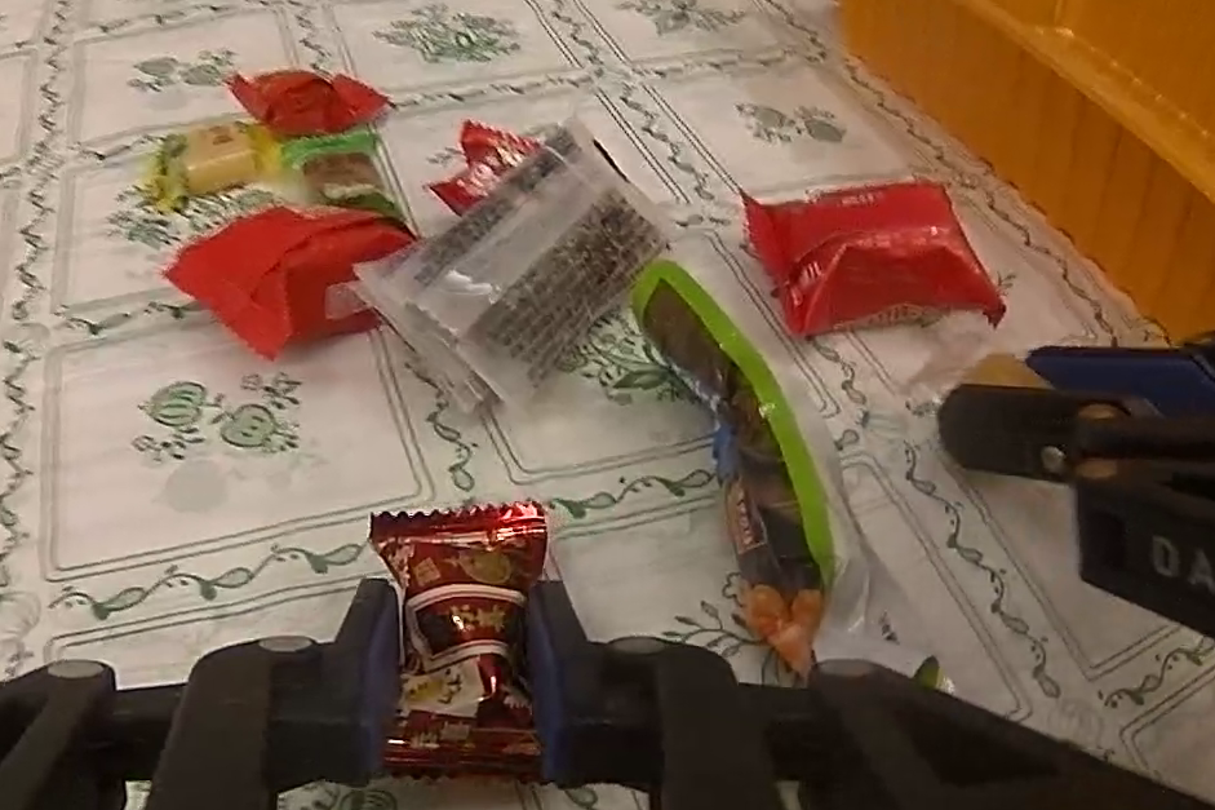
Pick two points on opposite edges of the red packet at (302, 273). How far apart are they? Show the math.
Physical size ≈ 5.3 cm
Edge pixels: (203, 304), (413, 239)
Size in the image = √((413 − 203)² + (304 − 239)²) = 220 px
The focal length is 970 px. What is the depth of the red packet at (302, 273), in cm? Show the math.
Depth = focal length × physical size / size in the image = 970 × 5.3 / 220 = 23.4 cm
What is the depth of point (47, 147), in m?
0.302
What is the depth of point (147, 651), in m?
0.174
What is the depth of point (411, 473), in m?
0.207
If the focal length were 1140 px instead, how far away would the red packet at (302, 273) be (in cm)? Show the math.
Depth = focal length × physical size / size in the image = 1140 × 5.3 / 220 = 27.5 cm
